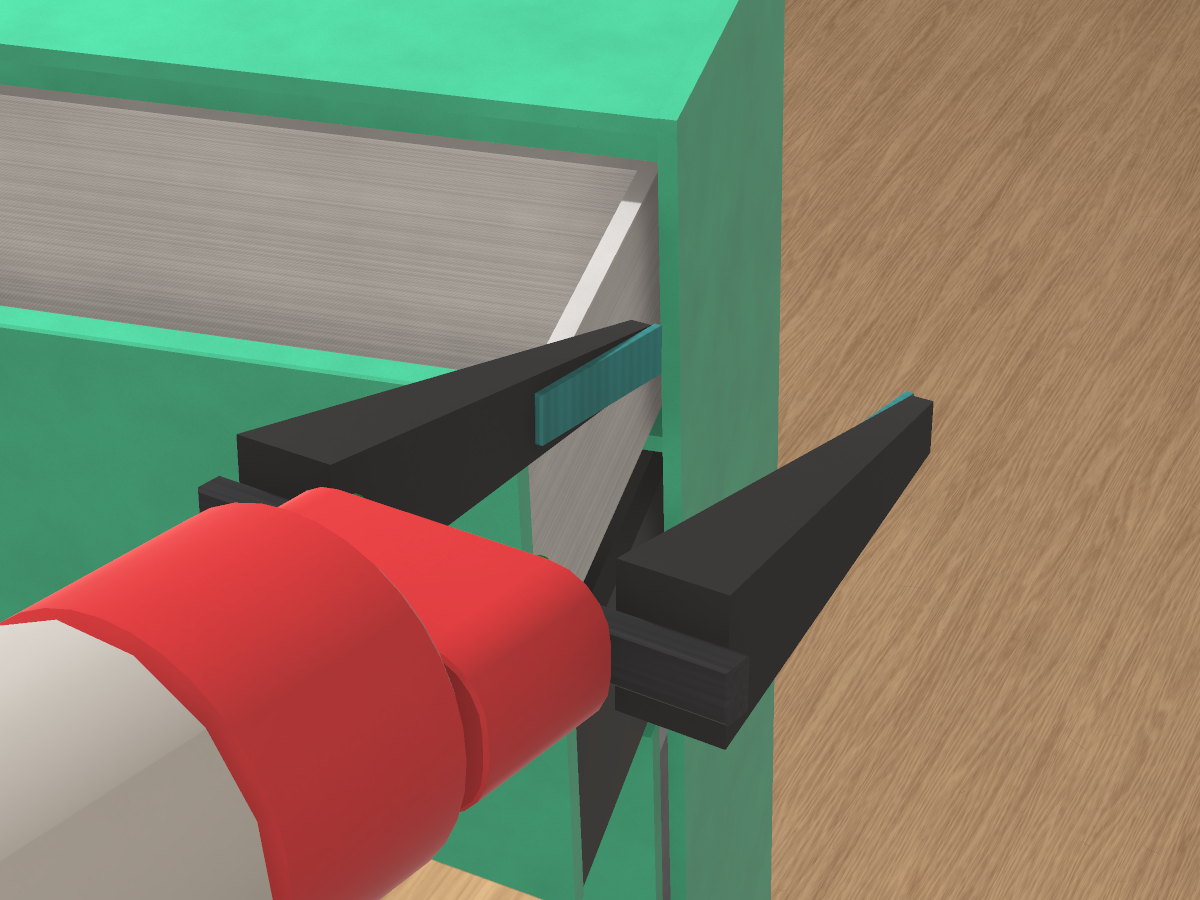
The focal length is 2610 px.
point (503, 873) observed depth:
41.2 inches.
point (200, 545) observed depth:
13.4 inches.
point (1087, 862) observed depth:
66.4 inches.
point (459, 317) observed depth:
42.6 inches.
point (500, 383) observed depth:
17.2 inches.
